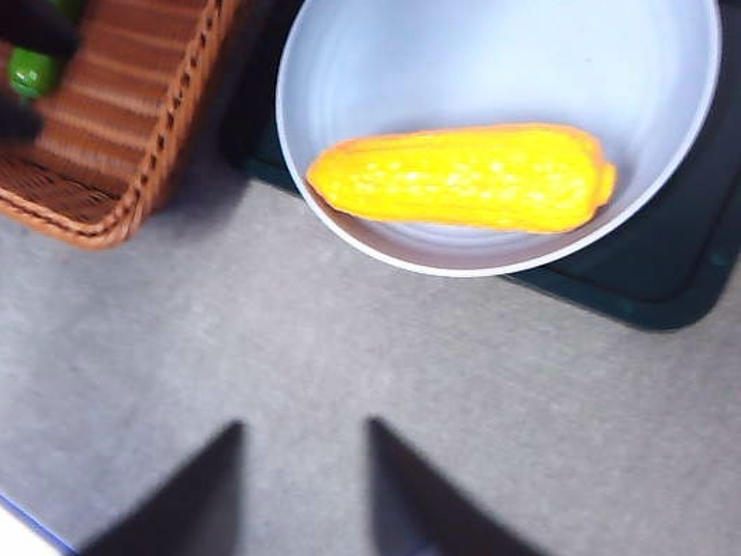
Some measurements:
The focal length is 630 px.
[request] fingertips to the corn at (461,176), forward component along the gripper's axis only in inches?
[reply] roughly 6.8 inches
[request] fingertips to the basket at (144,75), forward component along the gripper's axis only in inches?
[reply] roughly 12.1 inches
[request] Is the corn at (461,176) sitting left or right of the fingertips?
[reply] right
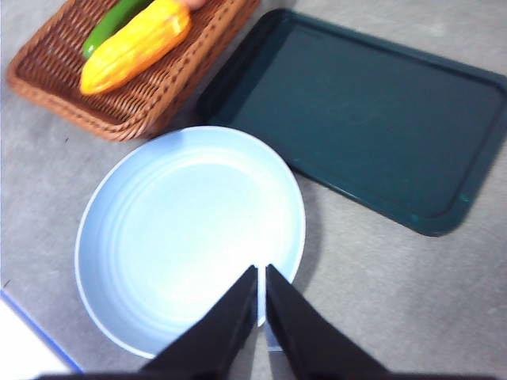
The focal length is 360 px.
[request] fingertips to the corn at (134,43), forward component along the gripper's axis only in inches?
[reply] roughly 11.3 inches
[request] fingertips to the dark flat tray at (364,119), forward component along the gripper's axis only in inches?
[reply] roughly 8.9 inches
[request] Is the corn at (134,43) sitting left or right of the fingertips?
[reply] left
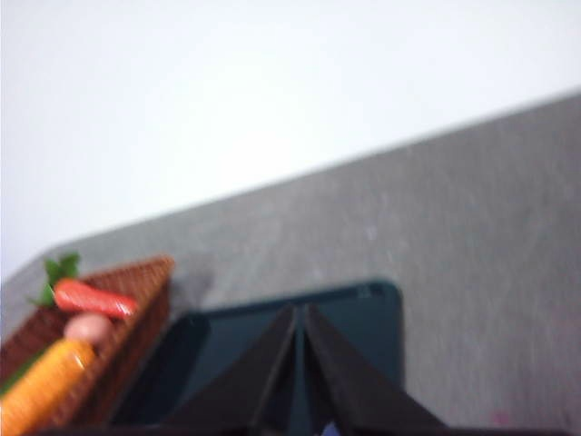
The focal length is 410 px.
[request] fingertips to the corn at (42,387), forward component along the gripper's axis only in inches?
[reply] roughly 8.1 inches
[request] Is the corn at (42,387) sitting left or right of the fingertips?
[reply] left
